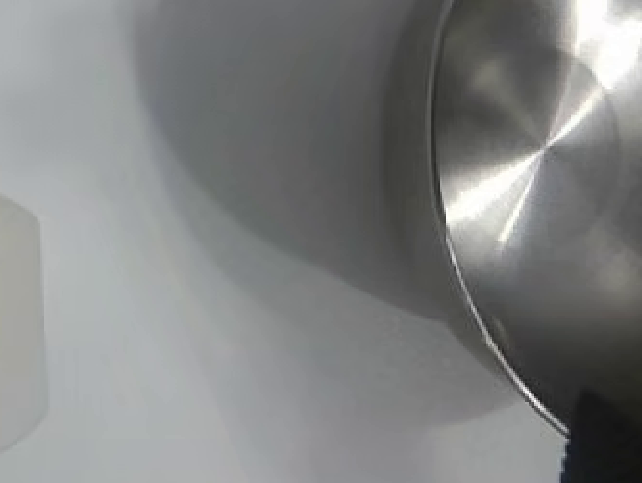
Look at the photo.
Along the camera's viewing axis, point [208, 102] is 347 millimetres out.
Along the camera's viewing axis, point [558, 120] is 388 millimetres out.
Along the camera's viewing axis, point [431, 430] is 391 millimetres out.
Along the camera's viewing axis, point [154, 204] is 340 millimetres out.
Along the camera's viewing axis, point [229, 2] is 349 millimetres out.
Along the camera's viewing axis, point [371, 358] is 379 millimetres out.
